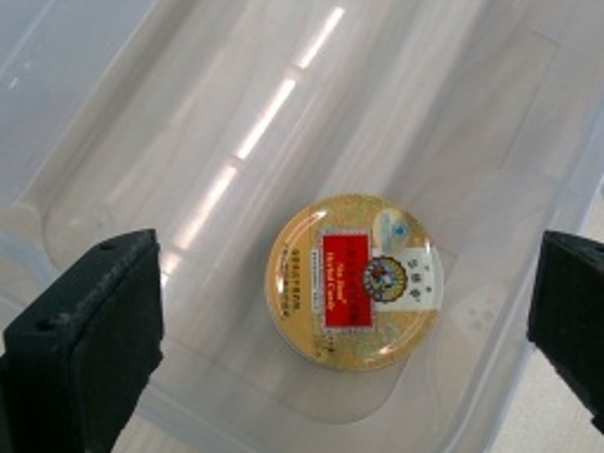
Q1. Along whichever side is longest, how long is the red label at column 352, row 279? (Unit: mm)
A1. close to 36mm

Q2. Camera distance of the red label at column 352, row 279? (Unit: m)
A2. Around 0.20m.

